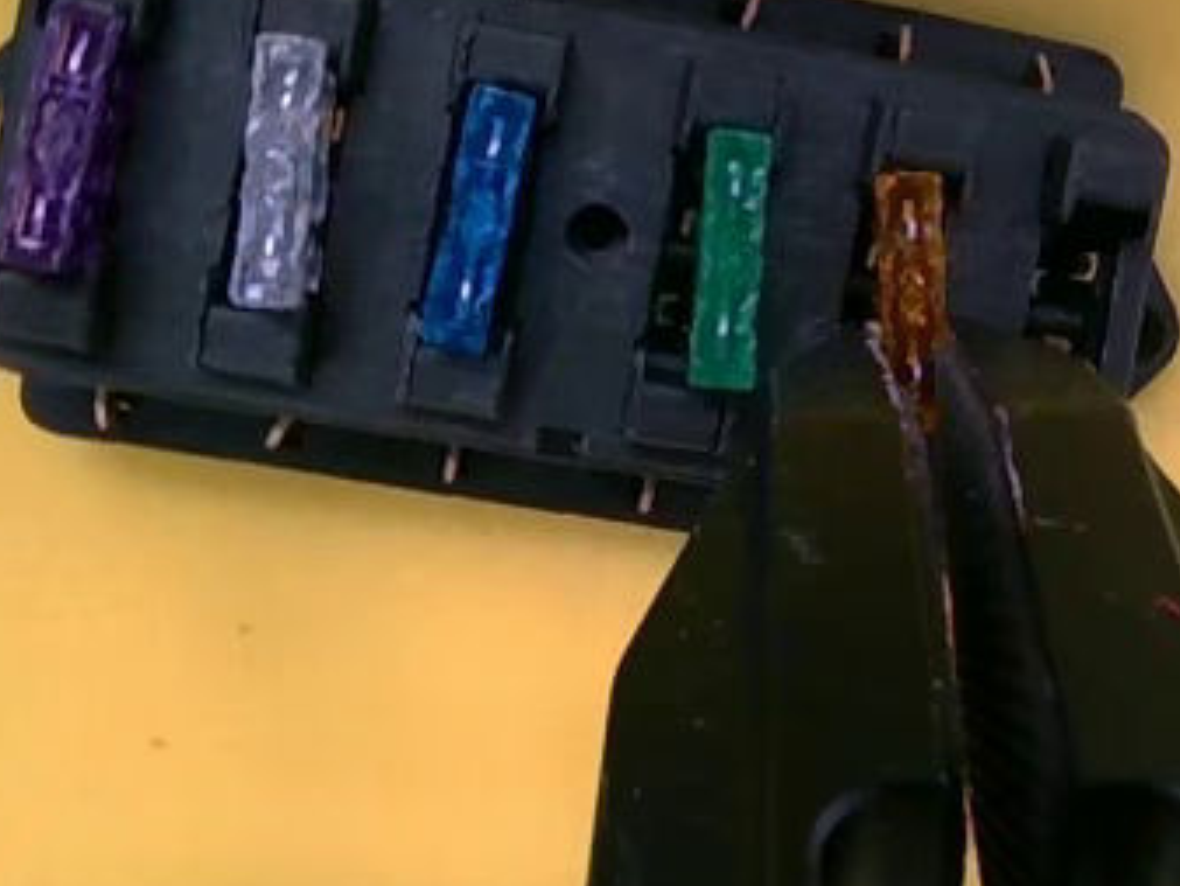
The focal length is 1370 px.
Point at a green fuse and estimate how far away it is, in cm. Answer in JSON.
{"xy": [737, 166], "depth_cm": 10.3}
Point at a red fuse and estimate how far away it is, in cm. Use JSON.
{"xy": [908, 201], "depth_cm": 10.6}
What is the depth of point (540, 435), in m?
0.107
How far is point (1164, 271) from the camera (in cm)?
13.2
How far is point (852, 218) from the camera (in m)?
0.107
